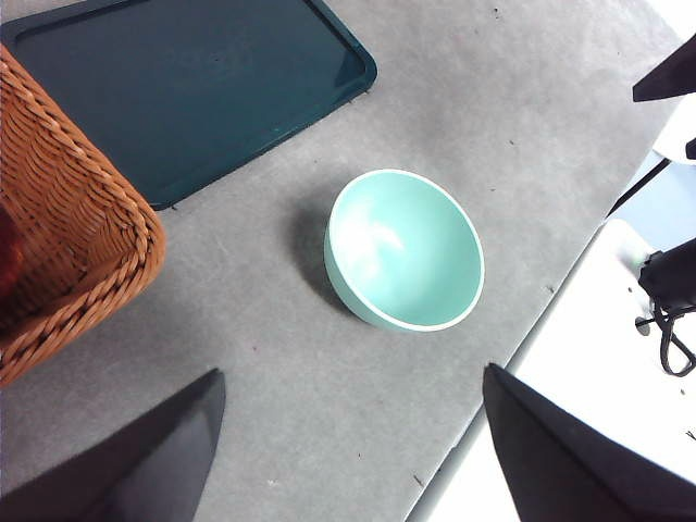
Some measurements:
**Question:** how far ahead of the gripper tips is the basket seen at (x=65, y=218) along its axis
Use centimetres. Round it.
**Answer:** About 17 cm.

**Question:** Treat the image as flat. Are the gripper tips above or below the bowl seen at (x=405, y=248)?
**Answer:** Below.

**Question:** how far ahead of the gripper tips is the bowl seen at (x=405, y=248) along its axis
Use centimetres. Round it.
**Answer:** About 28 cm.

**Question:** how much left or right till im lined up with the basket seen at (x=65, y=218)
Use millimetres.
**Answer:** 166 mm left.

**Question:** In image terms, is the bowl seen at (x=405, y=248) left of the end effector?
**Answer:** No.

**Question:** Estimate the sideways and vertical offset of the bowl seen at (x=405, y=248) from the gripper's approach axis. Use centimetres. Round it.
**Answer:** 4 cm right, then 6 cm down.

